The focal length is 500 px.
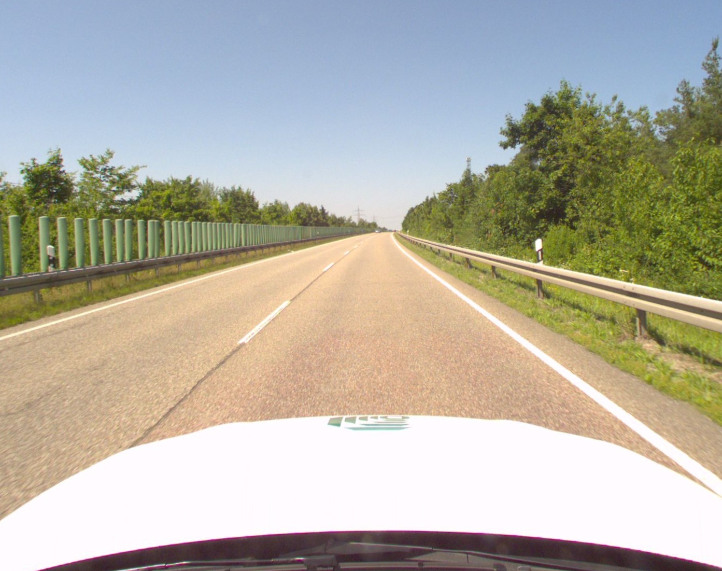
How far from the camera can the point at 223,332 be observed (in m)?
7.60

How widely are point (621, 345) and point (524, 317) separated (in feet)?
7.31

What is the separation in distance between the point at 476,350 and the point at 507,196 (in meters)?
21.6

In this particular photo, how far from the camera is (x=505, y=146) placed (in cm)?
2562

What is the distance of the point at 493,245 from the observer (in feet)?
86.9

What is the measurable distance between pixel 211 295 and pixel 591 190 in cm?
1556

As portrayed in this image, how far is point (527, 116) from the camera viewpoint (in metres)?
24.2

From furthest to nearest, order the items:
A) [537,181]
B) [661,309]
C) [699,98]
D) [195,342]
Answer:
[699,98] > [537,181] > [195,342] > [661,309]

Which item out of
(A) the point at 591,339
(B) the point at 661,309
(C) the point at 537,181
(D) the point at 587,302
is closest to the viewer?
(B) the point at 661,309

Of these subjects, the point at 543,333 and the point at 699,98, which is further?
the point at 699,98

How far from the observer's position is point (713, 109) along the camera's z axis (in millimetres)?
33736

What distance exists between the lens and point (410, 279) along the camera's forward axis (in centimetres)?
1484

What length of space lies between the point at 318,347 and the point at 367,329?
118cm

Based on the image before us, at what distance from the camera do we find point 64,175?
72.3ft

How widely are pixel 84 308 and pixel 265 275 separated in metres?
7.14

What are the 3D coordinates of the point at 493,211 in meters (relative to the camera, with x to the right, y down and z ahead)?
(6.97, -3.92, 26.34)

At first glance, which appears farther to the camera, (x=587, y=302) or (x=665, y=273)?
(x=665, y=273)

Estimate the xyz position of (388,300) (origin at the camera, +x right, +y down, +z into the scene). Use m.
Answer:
(0.56, 0.28, 10.51)

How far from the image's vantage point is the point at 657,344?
635 cm

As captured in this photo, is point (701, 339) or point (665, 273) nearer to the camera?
point (701, 339)

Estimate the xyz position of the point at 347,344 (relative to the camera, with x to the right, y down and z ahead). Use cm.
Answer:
(-19, 73, 672)

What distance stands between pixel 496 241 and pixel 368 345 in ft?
69.1

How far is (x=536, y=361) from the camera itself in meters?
5.73
